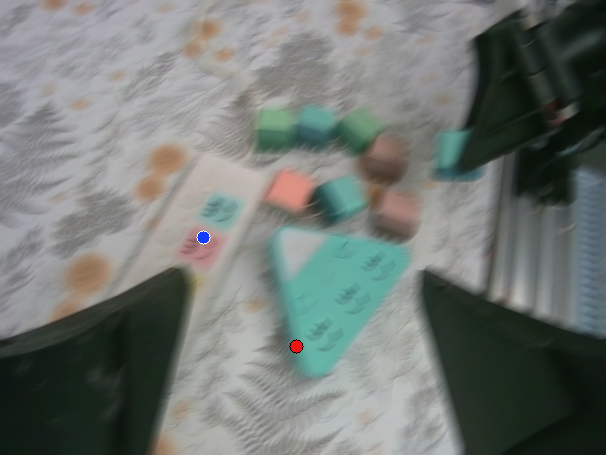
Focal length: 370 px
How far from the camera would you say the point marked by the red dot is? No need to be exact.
Roughly 32 cm
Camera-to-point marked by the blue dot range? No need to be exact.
Roughly 35 cm
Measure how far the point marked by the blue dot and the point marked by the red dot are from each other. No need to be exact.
Roughly 13 cm
